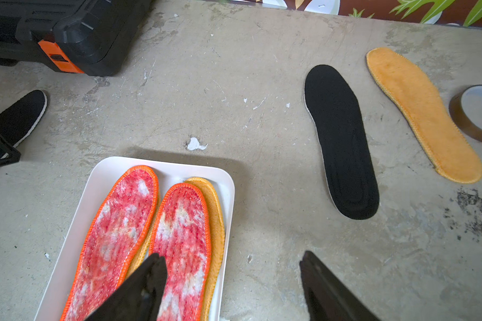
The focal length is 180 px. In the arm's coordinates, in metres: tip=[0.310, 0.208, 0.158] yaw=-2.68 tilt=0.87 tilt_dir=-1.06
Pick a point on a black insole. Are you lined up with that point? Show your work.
Black insole: pixel (330, 99)
Spot straight below the gripper: (237, 251)
Offset right in the image ≈ 0.153 m
Offset up in the image ≈ 0.208 m
Image right, in the arm's axes = (cos(yaw), sin(yaw)) = (cos(-2.68), sin(-2.68)) = (-0.895, -0.445)
Image up, in the arm's axes = (-sin(yaw), cos(yaw)) = (0.445, -0.895)
Move = offset right × image right + offset up × image up = 0.153 × (-0.895, -0.445) + 0.208 × (0.445, -0.895) = (-0.044, -0.254) m
Goal = tip + move = (0.310, 0.208) + (-0.044, -0.254) = (0.266, -0.046) m
Length of the move = √((-0.044)² + (-0.254)²) = 0.258 m
Lined up (within 0.02 m)? 0.258 ≥ 0.02, so no
